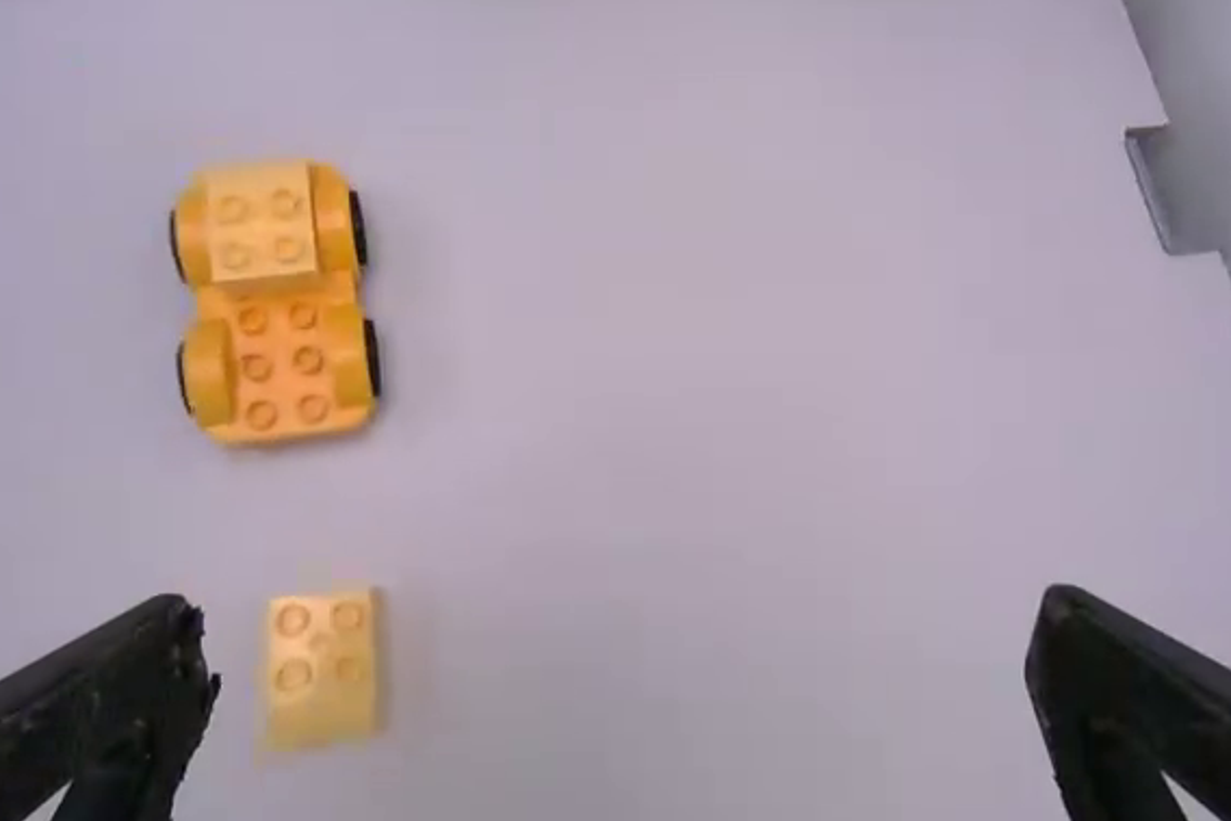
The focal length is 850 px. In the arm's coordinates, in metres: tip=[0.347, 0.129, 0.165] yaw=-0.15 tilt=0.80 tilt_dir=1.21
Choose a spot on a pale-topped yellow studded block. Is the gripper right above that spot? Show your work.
Pale-topped yellow studded block: pixel (321, 670)
Going straight down, the gripper lands at: (492, 624)
Offset right in the image ≈ -0.052 m
Offset up in the image ≈ -0.014 m
Image right, in the arm's axes = (cos(yaw), sin(yaw)) = (cos(-0.15), sin(-0.15)) = (0.989, -0.149)
Image up, in the arm's axes = (-sin(yaw), cos(yaw)) = (0.149, 0.989)
Move = offset right · image right + offset up · image up = -0.052 · (0.989, -0.149) + (-0.014) · (0.149, 0.989) = (-0.054, -0.006) m
New position = tip + move = (0.347, 0.129) + (-0.054, -0.006) = (0.293, 0.123) m
Distance to move = √((-0.054)² + (-0.006)²) = 0.054 m
Lined up (within 0.02 m)? 0.054 ≥ 0.02, so no
